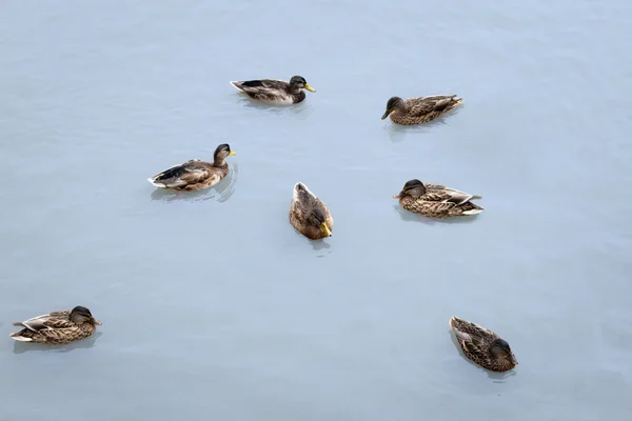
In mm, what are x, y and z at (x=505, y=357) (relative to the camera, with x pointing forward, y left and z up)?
(9078, -1875, -1457)

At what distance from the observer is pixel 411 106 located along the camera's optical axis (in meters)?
12.6

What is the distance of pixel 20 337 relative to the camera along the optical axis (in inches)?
364

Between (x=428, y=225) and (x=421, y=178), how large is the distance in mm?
852

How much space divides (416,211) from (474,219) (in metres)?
0.71

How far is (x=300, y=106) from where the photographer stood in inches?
512

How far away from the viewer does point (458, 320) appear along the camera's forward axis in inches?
375

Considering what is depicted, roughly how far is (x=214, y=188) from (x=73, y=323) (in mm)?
2982

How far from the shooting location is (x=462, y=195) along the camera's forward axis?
1096 centimetres

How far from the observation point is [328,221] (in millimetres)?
10711

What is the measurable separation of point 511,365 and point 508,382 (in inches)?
6.7

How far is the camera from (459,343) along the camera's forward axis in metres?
9.45

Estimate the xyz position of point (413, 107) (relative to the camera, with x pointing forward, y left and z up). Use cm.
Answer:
(1258, -134, 141)

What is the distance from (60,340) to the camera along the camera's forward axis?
9.38 m

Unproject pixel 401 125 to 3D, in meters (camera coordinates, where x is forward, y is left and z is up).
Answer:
(12.70, -1.19, 1.18)

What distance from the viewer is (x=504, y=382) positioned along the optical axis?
9.14 metres
